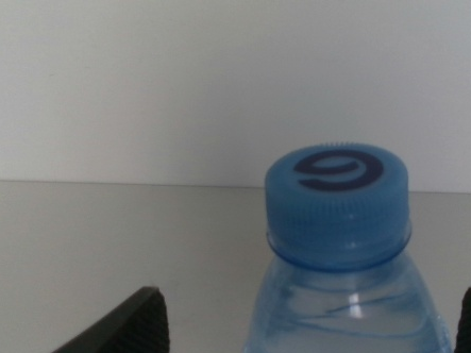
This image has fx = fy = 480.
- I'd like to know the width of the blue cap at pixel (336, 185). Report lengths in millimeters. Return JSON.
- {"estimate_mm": 115}
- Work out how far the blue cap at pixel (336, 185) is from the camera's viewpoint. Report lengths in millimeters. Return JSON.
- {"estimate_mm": 407}
